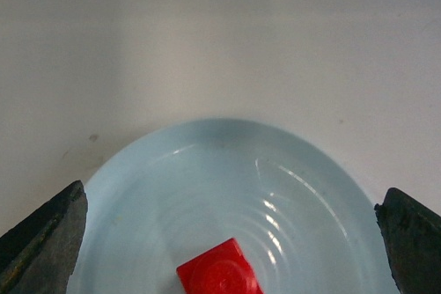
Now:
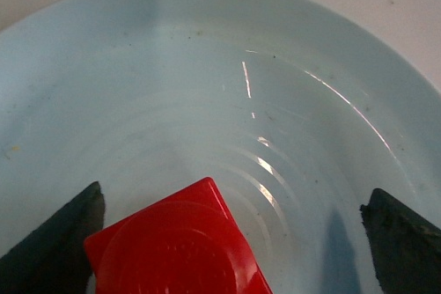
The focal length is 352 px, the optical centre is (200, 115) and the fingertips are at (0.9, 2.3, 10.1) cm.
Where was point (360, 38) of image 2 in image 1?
[317, 151]
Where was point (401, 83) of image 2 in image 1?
[342, 178]
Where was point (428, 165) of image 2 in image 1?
[358, 228]
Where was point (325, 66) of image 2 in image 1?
[298, 166]
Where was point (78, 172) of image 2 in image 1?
[155, 233]
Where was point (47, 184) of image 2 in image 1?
[138, 241]
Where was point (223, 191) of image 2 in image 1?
[239, 244]
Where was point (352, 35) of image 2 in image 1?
[313, 149]
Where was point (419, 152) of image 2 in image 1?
[353, 220]
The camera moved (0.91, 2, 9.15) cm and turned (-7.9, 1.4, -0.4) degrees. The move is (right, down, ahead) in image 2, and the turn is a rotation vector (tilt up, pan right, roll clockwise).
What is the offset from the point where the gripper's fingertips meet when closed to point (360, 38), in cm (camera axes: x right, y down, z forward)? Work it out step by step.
Same point in image 1: (317, 151)
Lens distortion: small
With the camera's turn undone = (317, 151) rotated by (7.9, -1.4, 0.4) degrees = (307, 103)
Parallax in y = 103 - 38 = 65 px
Pixels from centre = 103 - 115 = -12 px
Depth = (focal length × move down - pixels from centre × move ahead) / parallax = (352 × 2 - (-12) × 9.15) / 65 = (704 - (-109.8)) / 65 = 813.8 / 65 = 12.5 cm
Right of the camera = (x - centre x) × depth / focal length = (360 - 200) × 12.5 / 352 = 5.7 cm
Down from the camera = (y - centre y) × depth / focal length = (38 - 115) × 12.5 / 352 = -2.7 cm
Offset = (right, down, depth) - fingertips = (5.7, -2.7, 12.5) - (0.9, 2.3, 10.1) = (4.8, -5.0, 2.4) cm
Between the fingers? no
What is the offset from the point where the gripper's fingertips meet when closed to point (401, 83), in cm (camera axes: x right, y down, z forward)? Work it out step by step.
Same point in image 1: (342, 178)
Lens distortion: small
With the camera's turn undone = (342, 178) rotated by (7.9, -1.4, 0.4) degrees = (330, 129)
Parallax in x = 330 - 401 = -71 px
Pixels from centre = 330 - 200 = 130 px
Depth = (focal length × move right - pixels from centre × move ahead) / parallax = (352 × 0.91 - 130 × 9.15) / (-71) = (320.32 - 1189.5) / (-71) = -869.18 / (-71) = 12.2 cm
Right of the camera = (x - centre x) × depth / focal length = (401 - 200) × 12.2 / 352 = 7.0 cm
Down from the camera = (y - centre y) × depth / focal length = (83 - 115) × 12.2 / 352 = -1.1 cm
Offset = (right, down, depth) - fingertips = (7.0, -1.1, 12.2) - (0.9, 2.3, 10.1) = (6.1, -3.4, 2.1) cm
Between the fingers? no
